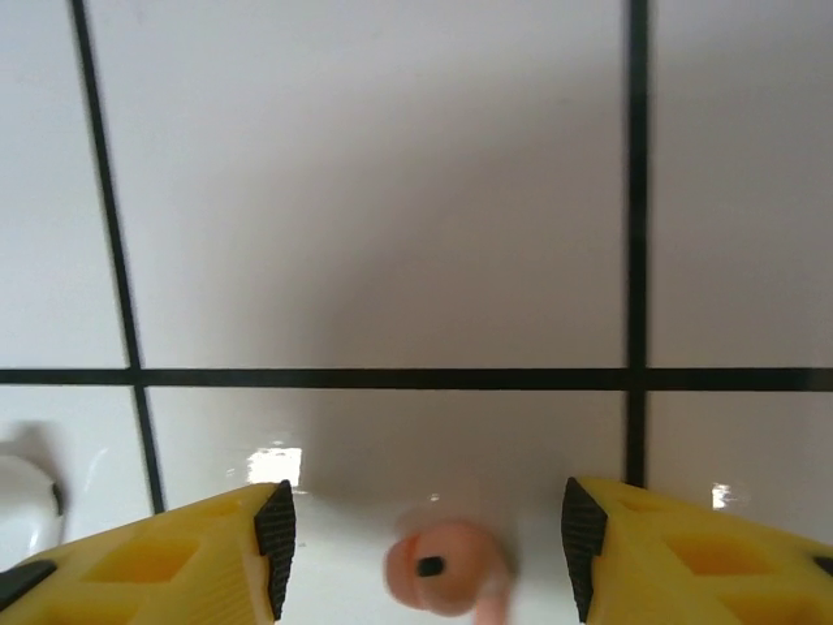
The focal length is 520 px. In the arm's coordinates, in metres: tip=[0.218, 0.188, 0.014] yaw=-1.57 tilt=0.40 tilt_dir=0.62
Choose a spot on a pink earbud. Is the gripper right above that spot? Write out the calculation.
Pink earbud: pixel (447, 569)
Going straight down, the gripper lands at: (434, 493)
Offset right in the picture: about 0.004 m
Offset up in the picture: about -0.009 m
Picture right, in the arm's axes = (cos(yaw), sin(yaw)) = (cos(-1.57), sin(-1.57)) = (0.001, -1.000)
Picture up, in the arm's axes = (-sin(yaw), cos(yaw)) = (1.000, 0.001)
Move = offset right * picture right + offset up * picture up = 0.004 * (0.001, -1.000) + (-0.009) * (1.000, 0.001) = (-0.009, -0.004) m
Goal = tip + move = (0.218, 0.188) + (-0.009, -0.004) = (0.209, 0.184) m
Length of the move = sqrt((-0.009)^2 + (-0.004)^2) = 0.010 m
Lined up (within 0.02 m)? 0.010 < 0.02, so yes
